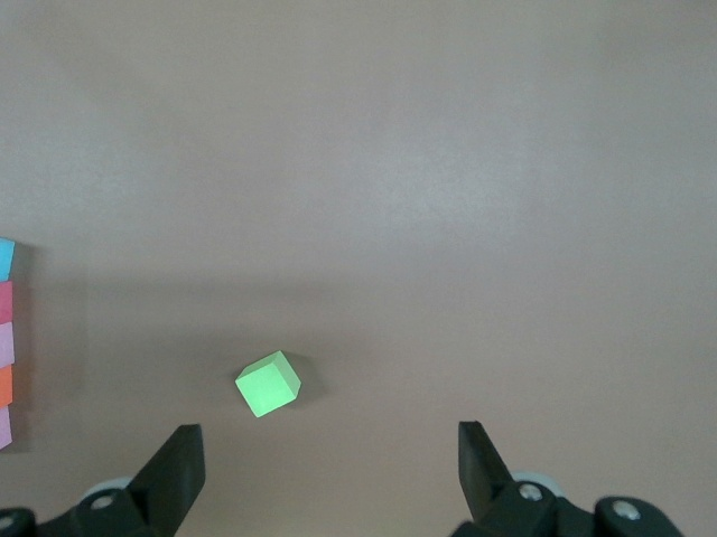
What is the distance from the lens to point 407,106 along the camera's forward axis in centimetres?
59.7

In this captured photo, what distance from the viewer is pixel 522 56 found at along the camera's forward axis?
1.936 ft

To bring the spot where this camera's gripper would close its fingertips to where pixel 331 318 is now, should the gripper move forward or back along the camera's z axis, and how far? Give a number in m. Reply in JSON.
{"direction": "forward", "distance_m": 0.464}

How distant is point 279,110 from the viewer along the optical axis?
23.52 inches

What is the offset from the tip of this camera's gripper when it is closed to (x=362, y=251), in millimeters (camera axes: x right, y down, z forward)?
(13, -87, 454)

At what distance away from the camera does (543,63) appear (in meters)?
0.591

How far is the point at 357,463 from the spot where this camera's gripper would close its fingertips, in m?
0.540

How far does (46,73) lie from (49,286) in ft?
0.979

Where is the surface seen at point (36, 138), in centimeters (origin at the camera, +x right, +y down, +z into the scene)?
(-45.5, -18.6, 60.1)

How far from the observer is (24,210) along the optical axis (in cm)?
61.1

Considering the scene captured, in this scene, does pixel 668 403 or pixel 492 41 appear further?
pixel 668 403

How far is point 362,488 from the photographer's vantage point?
25.78 inches

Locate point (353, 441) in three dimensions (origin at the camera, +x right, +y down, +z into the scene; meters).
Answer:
(-0.012, 0.256, 0.647)

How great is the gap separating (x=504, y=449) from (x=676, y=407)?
262 mm

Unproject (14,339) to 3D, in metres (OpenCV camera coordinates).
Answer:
(-0.510, 0.102, 0.631)

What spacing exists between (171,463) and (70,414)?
2.178 ft

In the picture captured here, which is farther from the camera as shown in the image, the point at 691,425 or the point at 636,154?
the point at 691,425

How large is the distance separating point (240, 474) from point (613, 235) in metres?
0.653

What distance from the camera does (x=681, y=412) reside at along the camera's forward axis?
2.104ft

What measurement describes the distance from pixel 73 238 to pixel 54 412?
26.4 centimetres

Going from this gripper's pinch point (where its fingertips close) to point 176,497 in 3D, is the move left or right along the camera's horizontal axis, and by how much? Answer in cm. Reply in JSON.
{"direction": "left", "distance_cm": 4.4}

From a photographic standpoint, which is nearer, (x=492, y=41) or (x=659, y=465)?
(x=492, y=41)

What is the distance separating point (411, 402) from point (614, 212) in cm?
39.9

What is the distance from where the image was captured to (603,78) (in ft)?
1.943

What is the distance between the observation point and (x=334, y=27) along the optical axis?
586mm
